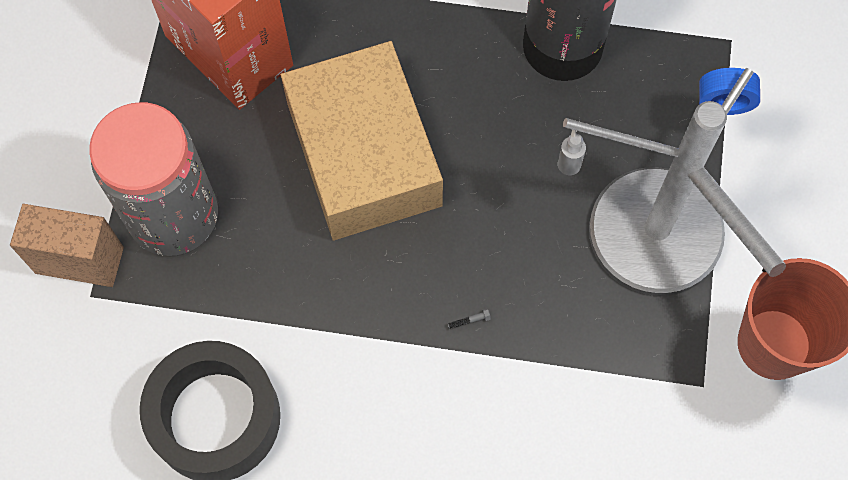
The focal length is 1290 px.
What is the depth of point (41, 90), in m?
1.206
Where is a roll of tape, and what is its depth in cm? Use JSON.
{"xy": [189, 371], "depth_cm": 108.1}
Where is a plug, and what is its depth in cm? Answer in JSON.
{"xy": [571, 155], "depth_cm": 98.4}
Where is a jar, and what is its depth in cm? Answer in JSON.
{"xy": [154, 178], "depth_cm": 100.7}
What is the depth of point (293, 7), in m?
1.234
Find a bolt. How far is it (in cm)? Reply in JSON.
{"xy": [471, 319], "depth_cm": 111.9}
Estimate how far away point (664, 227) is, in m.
1.107
